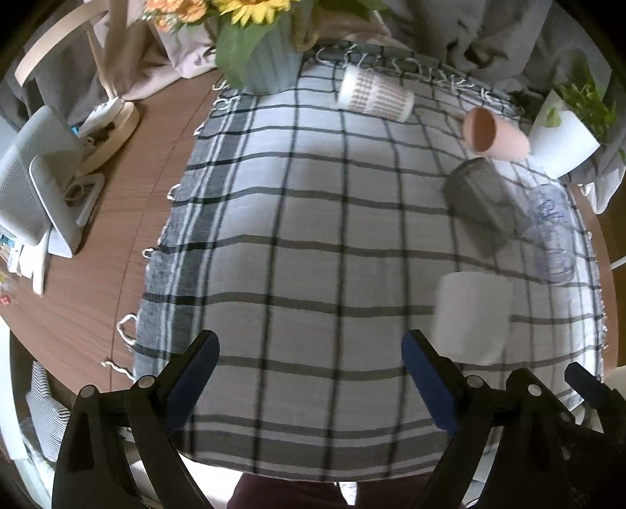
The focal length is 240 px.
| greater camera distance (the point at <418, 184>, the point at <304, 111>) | The point at <304, 111> |
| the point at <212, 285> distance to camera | 20.2 cm |
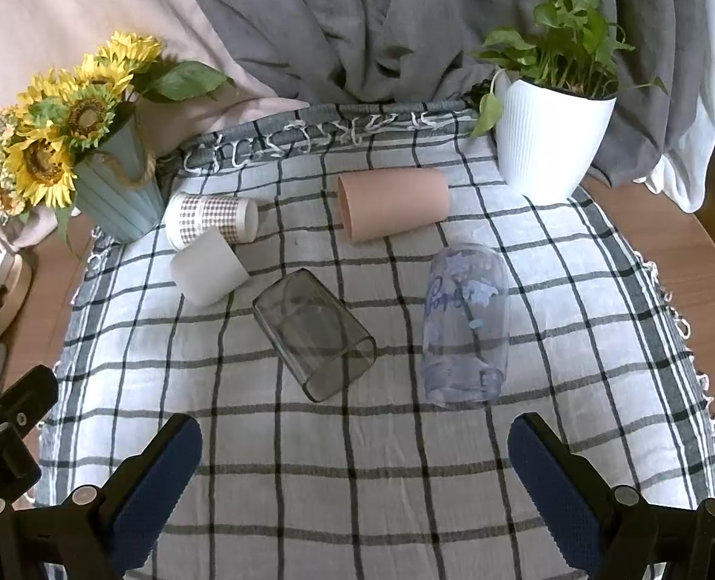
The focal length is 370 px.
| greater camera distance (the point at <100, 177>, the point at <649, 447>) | The point at <100, 177> |
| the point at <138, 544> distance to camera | 6.0 cm |
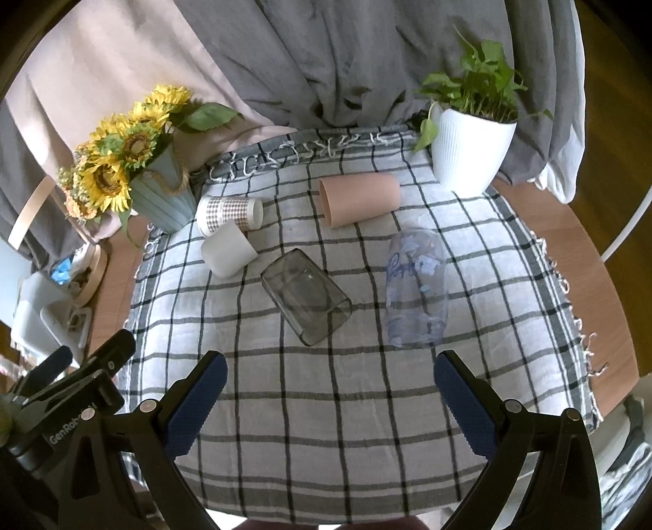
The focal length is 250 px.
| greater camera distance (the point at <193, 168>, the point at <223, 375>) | The point at <193, 168> |
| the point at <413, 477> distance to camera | 19.0 cm |
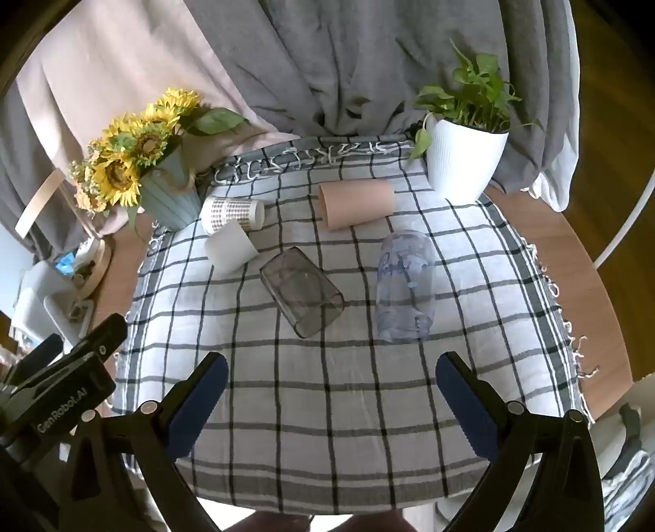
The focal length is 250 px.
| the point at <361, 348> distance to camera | 28.7 cm |
